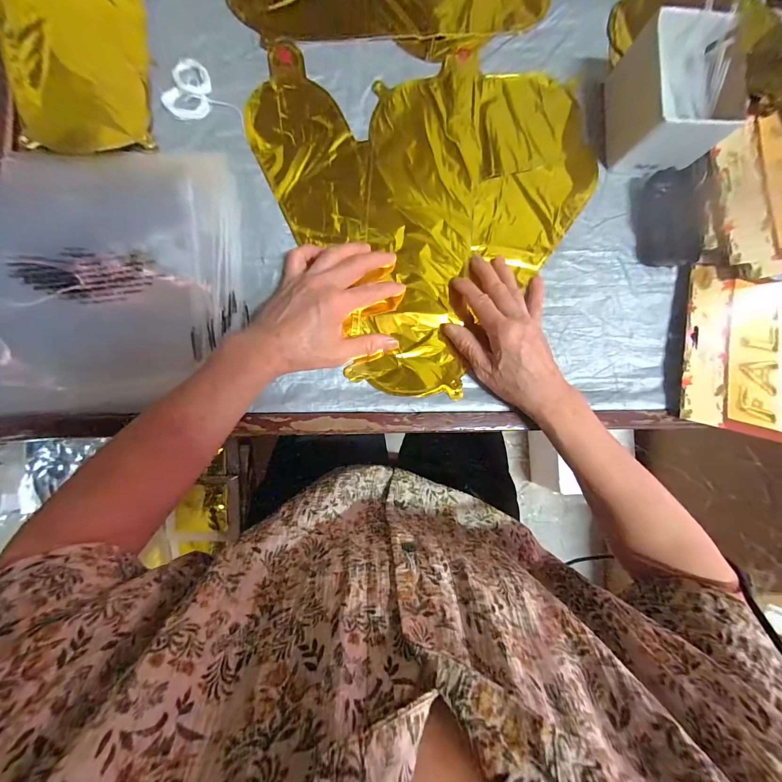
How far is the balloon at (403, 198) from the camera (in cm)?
39.6
